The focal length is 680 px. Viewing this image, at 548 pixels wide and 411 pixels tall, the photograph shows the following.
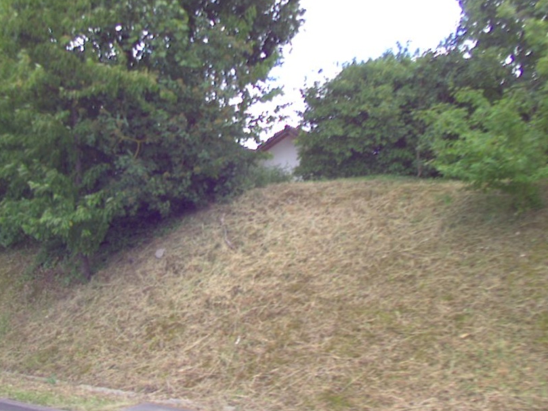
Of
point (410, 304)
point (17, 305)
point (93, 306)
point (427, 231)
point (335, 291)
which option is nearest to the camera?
point (410, 304)

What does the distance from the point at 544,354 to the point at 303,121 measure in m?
6.74

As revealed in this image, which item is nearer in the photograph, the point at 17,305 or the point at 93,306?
the point at 93,306

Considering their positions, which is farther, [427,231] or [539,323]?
[427,231]

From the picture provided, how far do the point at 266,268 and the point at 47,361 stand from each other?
10.8 ft

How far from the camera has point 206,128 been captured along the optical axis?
400 inches

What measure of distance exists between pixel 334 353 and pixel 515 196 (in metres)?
3.22

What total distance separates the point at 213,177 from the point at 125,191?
2036mm

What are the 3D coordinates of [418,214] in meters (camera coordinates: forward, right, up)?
(9.36, 1.87, -0.14)

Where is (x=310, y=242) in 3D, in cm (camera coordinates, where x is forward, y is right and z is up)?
(944, 48, -50)

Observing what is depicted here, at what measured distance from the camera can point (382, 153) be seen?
1197cm

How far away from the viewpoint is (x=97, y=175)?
9.92 meters

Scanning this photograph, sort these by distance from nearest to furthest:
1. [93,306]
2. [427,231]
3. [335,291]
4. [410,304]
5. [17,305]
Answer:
1. [410,304]
2. [335,291]
3. [427,231]
4. [93,306]
5. [17,305]

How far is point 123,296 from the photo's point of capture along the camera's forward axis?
9603 mm

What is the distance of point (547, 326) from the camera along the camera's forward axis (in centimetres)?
665

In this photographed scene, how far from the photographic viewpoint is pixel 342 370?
22.7ft

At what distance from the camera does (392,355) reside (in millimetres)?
6909

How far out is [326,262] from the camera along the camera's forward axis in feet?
29.3

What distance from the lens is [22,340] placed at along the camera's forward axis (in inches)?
375

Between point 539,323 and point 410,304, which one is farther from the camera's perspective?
point 410,304

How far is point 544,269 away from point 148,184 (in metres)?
5.38

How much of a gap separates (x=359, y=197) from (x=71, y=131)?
429 cm

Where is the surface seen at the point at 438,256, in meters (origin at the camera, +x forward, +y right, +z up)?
(8.30, 1.89, -0.59)
